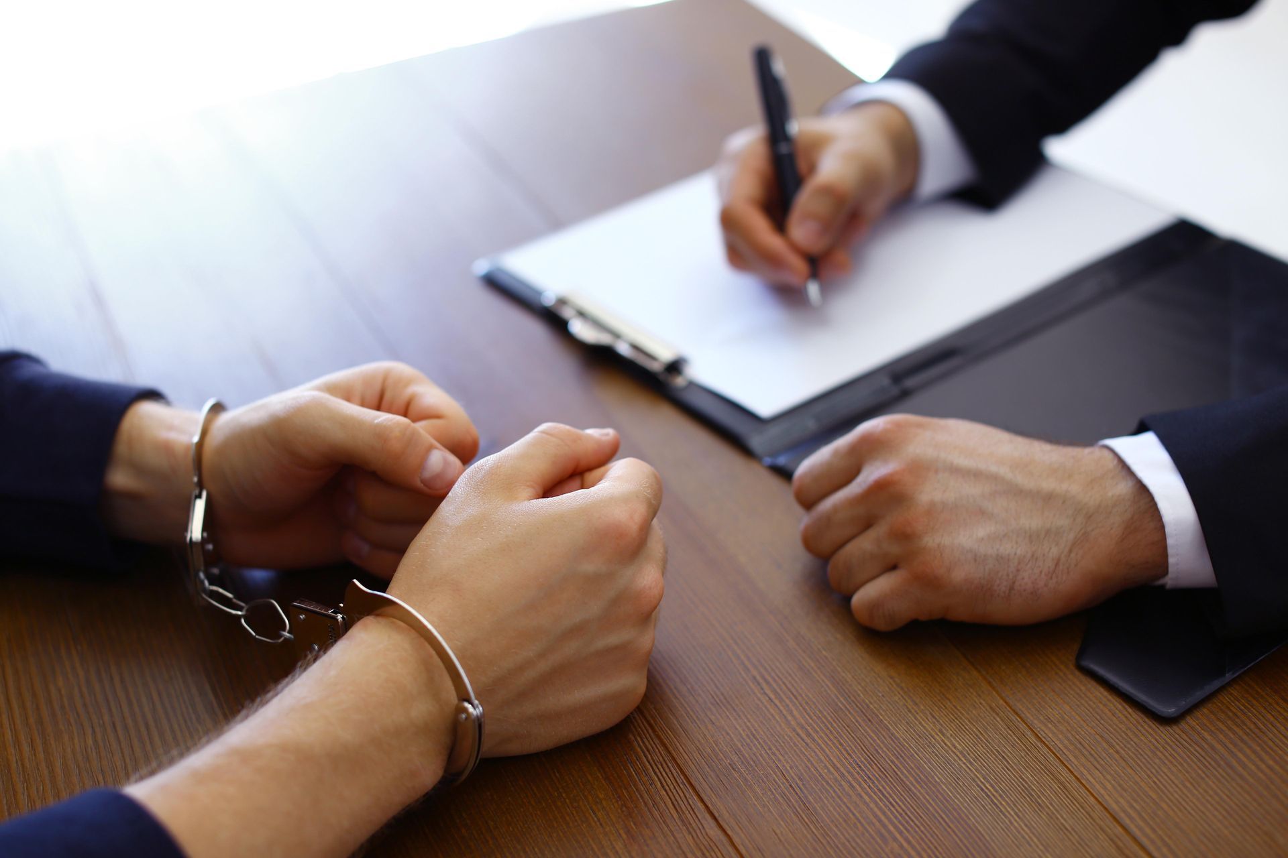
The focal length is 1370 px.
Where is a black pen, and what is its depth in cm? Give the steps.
Pixel: (782, 143)
Edge pixels: (761, 45), (816, 305)
Apparent size = √((816 − 761)² + (305 − 45)²) = 266 px
Physical size ≈ 13.2 cm
Distance = focal length × physical size / apparent size = 1370 × 13.2 / 266 = 68.0 cm
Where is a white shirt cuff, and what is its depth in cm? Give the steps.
Pixel: (1170, 508)
Edge pixels: (1136, 435), (1202, 586)
Apparent size = √((1202 − 1136)² + (586 − 435)²) = 165 px
Physical size ≈ 5.9 cm
Distance = focal length × physical size / apparent size = 1370 × 5.9 / 165 = 49.0 cm
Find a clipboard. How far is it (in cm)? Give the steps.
Pixel: (871, 385)
Edge pixels: (479, 277), (1221, 240)
Apparent size = √((1221 − 479)² + (277 − 240)²) = 743 px
Physical size ≈ 32.7 cm
Distance = focal length × physical size / apparent size = 1370 × 32.7 / 743 = 60.3 cm
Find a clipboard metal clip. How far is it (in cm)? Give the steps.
Pixel: (617, 337)
Edge pixels: (541, 293), (688, 380)
Apparent size = √((688 − 541)² + (380 − 293)²) = 171 px
Physical size ≈ 7.6 cm
Distance = focal length × physical size / apparent size = 1370 × 7.6 / 171 = 60.9 cm
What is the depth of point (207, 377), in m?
0.611
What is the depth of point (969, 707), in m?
0.467
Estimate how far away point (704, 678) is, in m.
0.482
